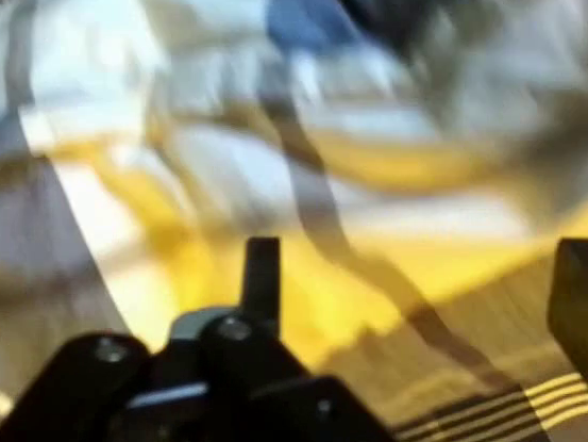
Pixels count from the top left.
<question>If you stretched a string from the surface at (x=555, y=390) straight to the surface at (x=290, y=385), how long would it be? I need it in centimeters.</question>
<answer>55.8 cm or so.</answer>
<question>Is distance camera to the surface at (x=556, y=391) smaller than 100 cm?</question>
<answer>yes</answer>
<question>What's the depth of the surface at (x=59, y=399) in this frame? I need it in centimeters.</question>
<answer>The surface at (x=59, y=399) sits about 10.4 cm away.</answer>
